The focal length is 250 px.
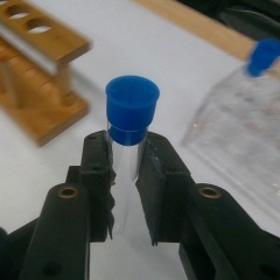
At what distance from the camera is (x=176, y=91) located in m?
0.31

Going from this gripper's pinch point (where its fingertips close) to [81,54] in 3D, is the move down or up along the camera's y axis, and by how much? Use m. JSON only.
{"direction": "up", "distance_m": 0.075}

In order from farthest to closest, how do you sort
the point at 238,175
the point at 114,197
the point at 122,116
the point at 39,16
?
the point at 238,175 → the point at 39,16 → the point at 114,197 → the point at 122,116

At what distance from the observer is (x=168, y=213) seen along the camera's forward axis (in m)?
0.08

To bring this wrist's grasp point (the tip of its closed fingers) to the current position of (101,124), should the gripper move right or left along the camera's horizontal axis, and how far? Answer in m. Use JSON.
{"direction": "left", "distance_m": 0.030}

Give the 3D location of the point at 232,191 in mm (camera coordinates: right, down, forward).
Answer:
(81, 46, 241)

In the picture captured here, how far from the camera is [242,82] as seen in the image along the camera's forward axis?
22.0 centimetres

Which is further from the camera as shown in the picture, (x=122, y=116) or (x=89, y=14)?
(x=89, y=14)

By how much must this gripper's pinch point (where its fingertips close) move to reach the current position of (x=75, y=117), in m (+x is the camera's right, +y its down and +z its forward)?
(-0.055, -0.029, 0.134)

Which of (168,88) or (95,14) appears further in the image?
(95,14)

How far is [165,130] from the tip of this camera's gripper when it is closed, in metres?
0.16

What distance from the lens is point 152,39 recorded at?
14.31 inches

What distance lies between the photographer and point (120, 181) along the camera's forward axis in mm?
90

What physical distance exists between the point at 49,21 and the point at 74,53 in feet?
0.14

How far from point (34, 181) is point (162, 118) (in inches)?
5.77

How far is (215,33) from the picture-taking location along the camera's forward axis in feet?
1.43

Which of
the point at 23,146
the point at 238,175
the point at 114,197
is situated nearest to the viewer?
the point at 114,197

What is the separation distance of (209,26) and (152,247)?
38.2cm

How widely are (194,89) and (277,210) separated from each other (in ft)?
0.50

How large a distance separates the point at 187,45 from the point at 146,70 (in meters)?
0.09

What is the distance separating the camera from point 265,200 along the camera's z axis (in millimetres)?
241

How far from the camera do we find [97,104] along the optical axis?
0.28 m

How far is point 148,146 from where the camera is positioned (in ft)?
0.30

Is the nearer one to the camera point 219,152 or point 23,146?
point 23,146

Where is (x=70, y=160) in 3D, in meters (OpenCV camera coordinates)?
(-0.064, 0.019, 0.228)

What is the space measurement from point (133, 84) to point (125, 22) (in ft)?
1.15

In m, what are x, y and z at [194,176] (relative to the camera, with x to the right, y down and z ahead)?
(0.048, 0.034, 0.243)
